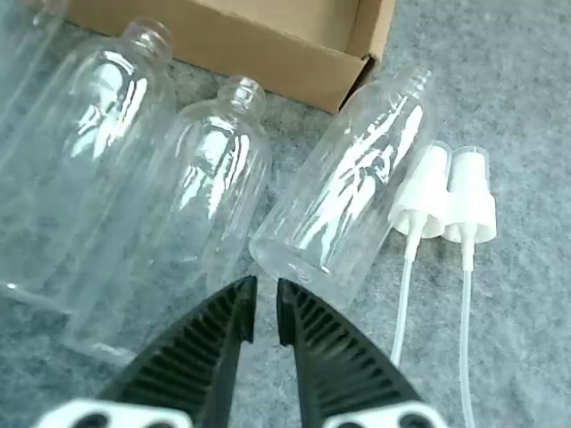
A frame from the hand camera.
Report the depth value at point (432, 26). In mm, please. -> 226 mm
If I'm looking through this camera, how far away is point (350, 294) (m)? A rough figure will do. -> 0.16 m
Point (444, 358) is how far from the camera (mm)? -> 164 mm
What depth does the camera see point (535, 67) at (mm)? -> 235 mm
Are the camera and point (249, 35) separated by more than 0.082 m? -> yes
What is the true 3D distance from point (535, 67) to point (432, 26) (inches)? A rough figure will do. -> 3 in
